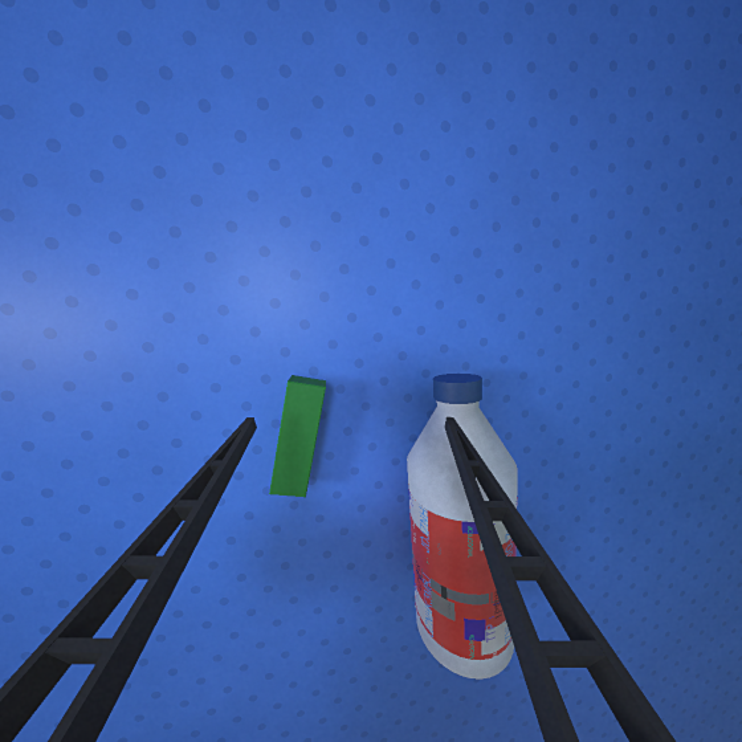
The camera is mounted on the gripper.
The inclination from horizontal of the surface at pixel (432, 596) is 59 deg.
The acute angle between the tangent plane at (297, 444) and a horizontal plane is 0 deg.
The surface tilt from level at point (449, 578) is 38 deg.
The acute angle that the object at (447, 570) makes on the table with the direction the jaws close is 86 deg.
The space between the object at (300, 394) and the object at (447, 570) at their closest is 63 mm.
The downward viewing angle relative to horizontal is 77 deg.
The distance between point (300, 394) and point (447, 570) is 139 mm.
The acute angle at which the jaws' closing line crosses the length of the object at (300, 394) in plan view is 78 deg.
